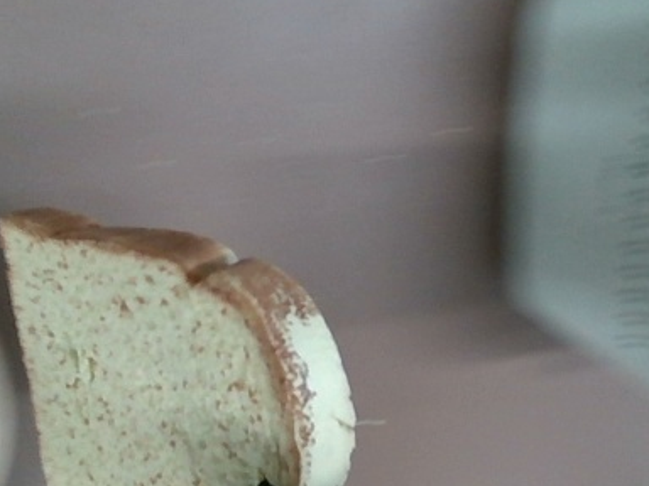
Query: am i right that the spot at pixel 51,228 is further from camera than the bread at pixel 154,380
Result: yes
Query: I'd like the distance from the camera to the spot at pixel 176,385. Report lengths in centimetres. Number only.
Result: 16.4
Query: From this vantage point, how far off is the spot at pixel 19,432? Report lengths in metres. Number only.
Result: 0.417
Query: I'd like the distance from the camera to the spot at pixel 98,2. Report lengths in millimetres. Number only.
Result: 358
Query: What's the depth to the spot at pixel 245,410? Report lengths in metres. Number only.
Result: 0.148
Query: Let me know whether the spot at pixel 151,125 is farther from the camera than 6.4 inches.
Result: yes
